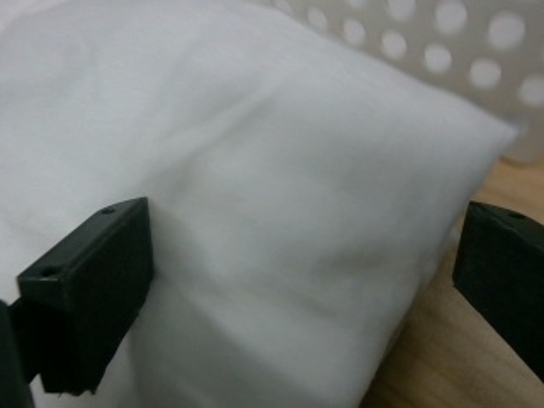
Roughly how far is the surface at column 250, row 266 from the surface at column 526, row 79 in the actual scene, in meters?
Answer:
0.098m.
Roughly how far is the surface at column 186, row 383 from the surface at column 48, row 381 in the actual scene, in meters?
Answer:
0.033m.
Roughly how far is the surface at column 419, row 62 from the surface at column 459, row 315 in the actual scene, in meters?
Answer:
0.086m.
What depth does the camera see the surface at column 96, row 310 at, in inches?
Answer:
2.7in.
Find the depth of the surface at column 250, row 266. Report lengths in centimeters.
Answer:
10.3cm.
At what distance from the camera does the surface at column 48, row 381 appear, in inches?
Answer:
2.5in.
